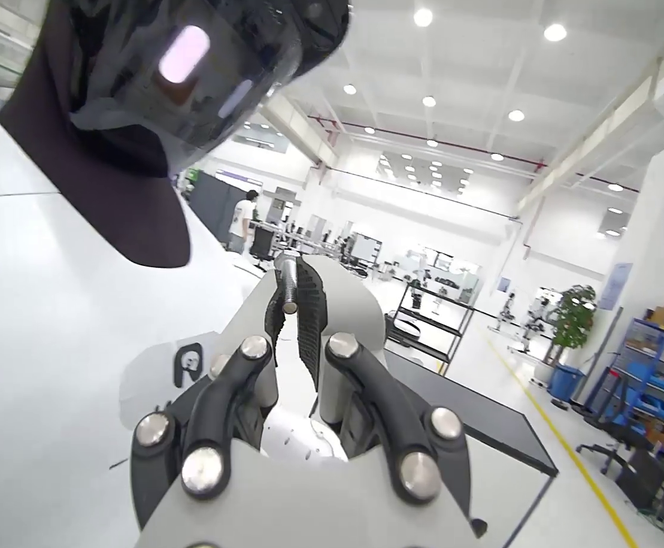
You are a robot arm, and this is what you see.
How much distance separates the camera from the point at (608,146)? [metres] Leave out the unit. 4.58
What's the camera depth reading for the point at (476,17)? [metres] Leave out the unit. 3.77
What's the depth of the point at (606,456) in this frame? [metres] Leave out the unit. 3.02
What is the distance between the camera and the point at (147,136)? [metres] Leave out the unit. 0.21
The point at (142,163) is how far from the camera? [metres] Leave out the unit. 0.23
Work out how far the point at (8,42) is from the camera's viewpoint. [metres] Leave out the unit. 3.58
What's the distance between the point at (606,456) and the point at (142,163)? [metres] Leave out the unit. 4.71
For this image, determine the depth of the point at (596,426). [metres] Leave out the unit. 3.60
